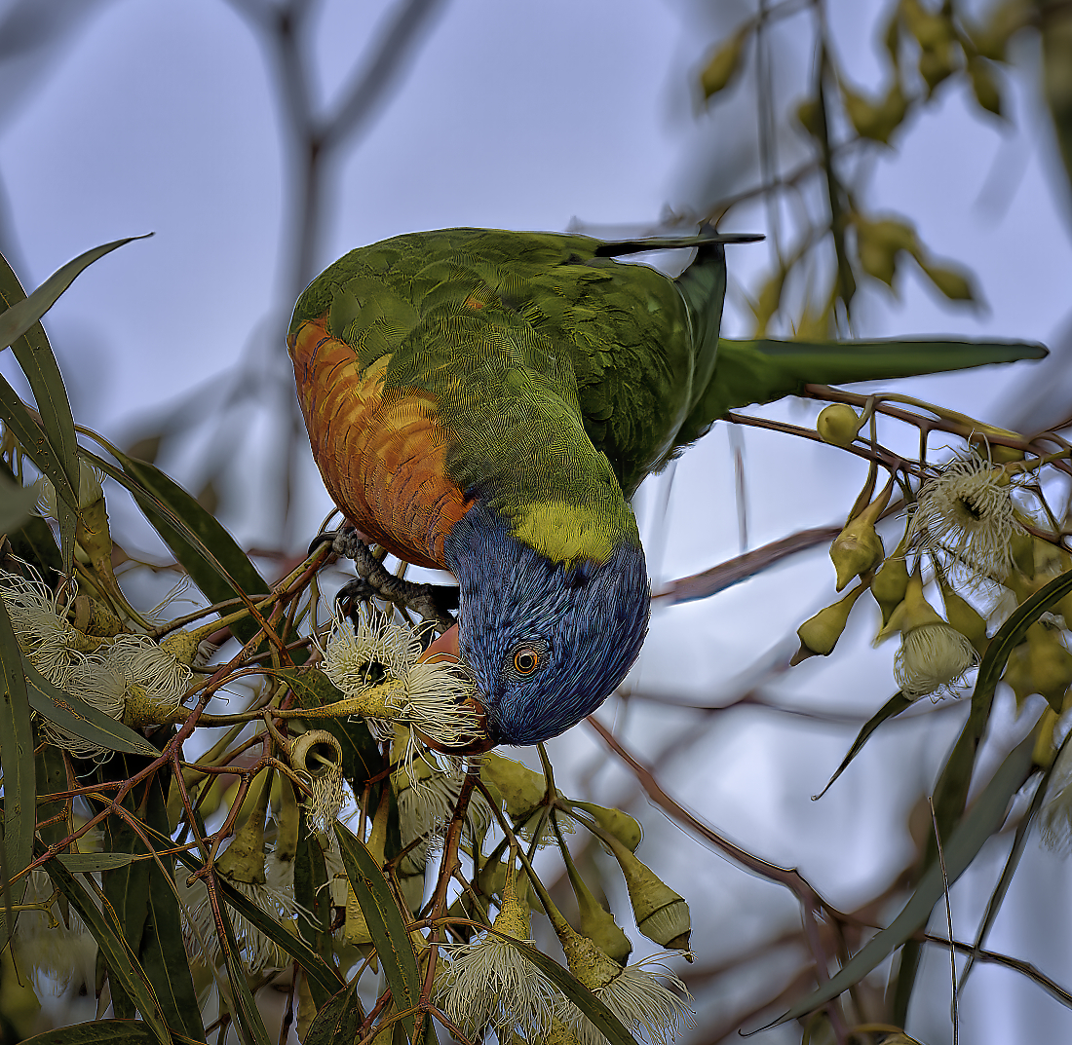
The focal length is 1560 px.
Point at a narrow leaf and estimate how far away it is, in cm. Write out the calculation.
Position in the image: (930, 880)
Opposite edges: (764, 1027), (1032, 738)
Apparent size = sqrt((1032 - 764)^2 + (1027 - 738)^2) = 394 px
Physical size: about 10.3 cm
Depth = focal length * physical size / apparent size = 1560 * 10.3 / 394 = 40.8 cm
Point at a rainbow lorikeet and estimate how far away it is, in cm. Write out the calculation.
Position in the image: (539, 432)
Opposite edges: (330, 491), (1038, 347)
Apparent size = sqrt((1038 - 330)^2 + (491 - 347)^2) = 722 px
Physical size: about 21.1 cm
Depth = focal length * physical size / apparent size = 1560 * 21.1 / 722 = 45.6 cm
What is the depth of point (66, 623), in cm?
38.8
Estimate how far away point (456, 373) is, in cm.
45.0
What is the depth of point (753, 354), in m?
0.553
